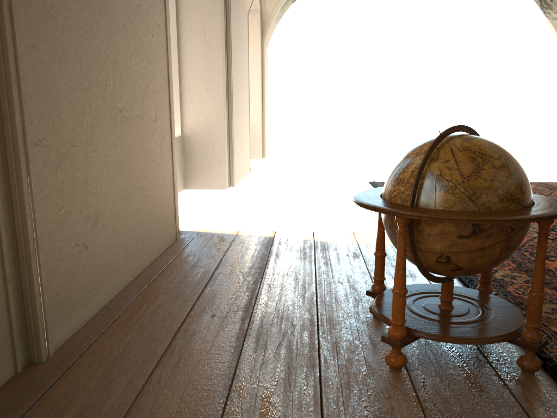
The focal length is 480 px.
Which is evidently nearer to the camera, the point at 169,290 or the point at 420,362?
the point at 420,362

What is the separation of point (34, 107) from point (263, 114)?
51.0ft

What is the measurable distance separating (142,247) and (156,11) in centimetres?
255

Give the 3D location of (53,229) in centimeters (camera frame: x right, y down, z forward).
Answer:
(-146, 7, 312)

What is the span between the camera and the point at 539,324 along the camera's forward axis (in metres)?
2.79

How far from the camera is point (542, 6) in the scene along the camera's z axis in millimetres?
17995

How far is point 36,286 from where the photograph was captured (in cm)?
293

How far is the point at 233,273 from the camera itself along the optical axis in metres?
4.72

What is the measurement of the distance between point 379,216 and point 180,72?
752 centimetres

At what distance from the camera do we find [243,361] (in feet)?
9.89

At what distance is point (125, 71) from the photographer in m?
4.33

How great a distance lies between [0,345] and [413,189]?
8.23 ft

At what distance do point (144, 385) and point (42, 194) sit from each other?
4.37 feet

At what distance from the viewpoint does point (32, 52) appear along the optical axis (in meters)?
2.87

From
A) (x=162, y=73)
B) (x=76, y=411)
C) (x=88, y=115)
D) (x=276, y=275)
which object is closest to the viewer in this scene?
(x=76, y=411)

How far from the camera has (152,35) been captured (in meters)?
5.07

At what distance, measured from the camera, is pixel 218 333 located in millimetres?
3399

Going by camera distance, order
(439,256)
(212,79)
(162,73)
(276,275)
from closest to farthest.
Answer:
(439,256) → (276,275) → (162,73) → (212,79)

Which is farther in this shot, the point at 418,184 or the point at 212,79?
the point at 212,79

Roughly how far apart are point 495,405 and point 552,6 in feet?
63.4

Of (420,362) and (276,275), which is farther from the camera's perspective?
(276,275)

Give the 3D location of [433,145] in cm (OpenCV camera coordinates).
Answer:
(91, -43, 282)

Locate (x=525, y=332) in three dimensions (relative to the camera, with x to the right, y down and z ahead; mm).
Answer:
(1449, 667, 2834)
